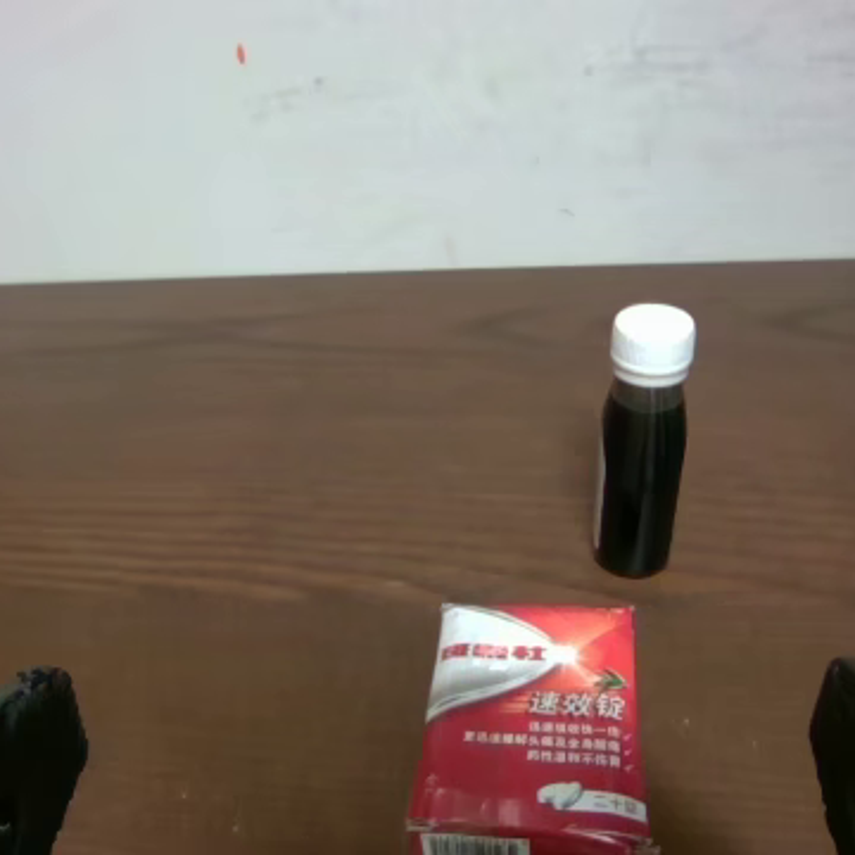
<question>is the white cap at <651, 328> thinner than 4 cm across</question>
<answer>yes</answer>
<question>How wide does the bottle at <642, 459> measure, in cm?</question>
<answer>3.2 cm</answer>
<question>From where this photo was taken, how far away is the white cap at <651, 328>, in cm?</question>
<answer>27.4 cm</answer>
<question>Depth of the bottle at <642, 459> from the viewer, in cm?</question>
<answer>29.8 cm</answer>
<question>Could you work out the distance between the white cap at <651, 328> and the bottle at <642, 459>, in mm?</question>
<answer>53 mm</answer>
